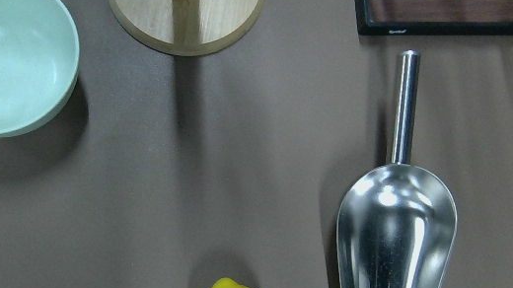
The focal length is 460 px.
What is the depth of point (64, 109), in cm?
40.6
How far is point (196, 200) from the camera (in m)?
0.399
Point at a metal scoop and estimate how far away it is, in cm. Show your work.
Position in the image: (398, 212)
Edge pixels: (345, 195), (451, 195)
Size in pixels = 451 - 345 = 106 px
Real size ≈ 8.4 cm
Depth = focal length * real size / size in pixels = 460 * 8.4 / 106 = 36.5 cm
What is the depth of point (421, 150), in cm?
41.6
